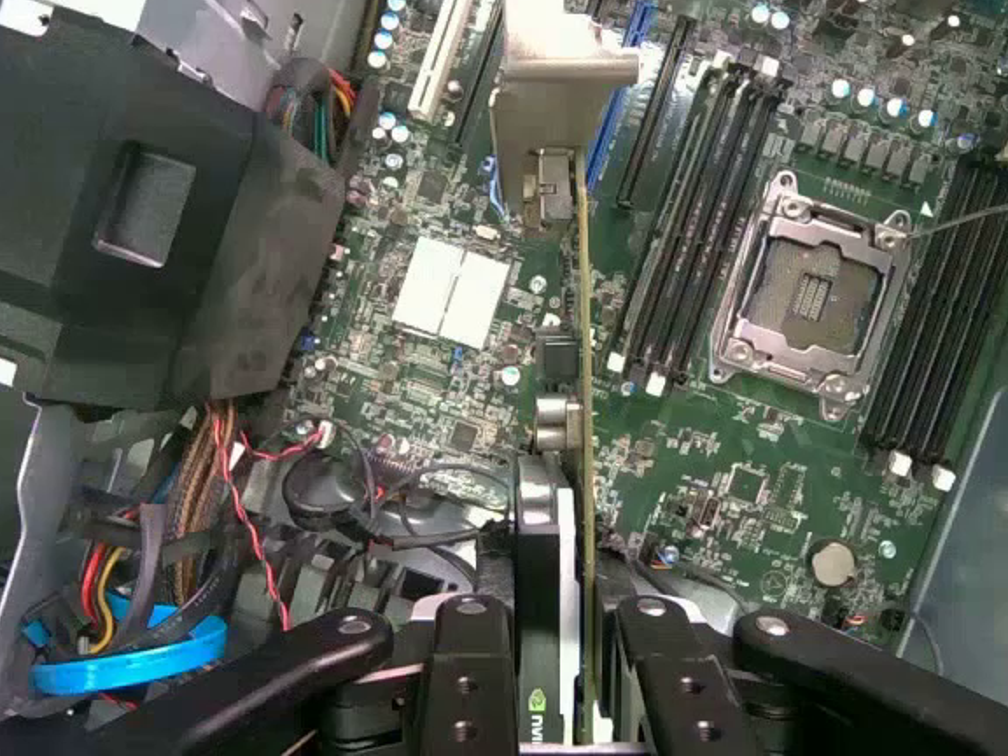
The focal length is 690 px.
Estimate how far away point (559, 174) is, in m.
0.144
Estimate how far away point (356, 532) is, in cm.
35.0
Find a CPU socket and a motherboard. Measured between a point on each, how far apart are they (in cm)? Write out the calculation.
CPU socket: pixel (807, 305), depth ≈ 35.7 cm
Motherboard: pixel (819, 107), depth ≈ 35.8 cm
Gap across the image ≈ 10.4 cm
Depth gap = 35.8 − 35.7 = 0.1 cm
Total distance = √(gap across the image² + depth gap²) = √(10.4² + 0.1²) = 10.4 cm
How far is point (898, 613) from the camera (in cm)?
34.2
